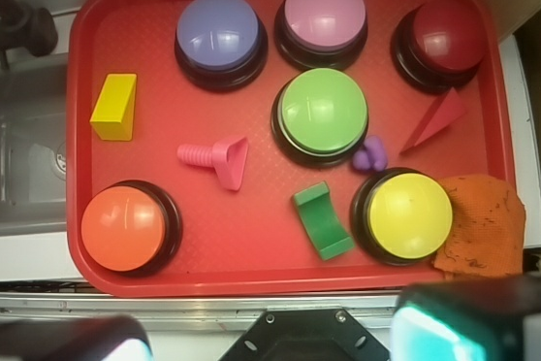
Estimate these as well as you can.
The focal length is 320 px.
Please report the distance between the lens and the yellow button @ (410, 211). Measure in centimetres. 26.4 cm
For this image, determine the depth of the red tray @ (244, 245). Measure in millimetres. 301 mm
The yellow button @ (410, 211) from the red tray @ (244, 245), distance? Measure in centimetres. 14.9 cm
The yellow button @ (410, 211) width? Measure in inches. 2.8 in
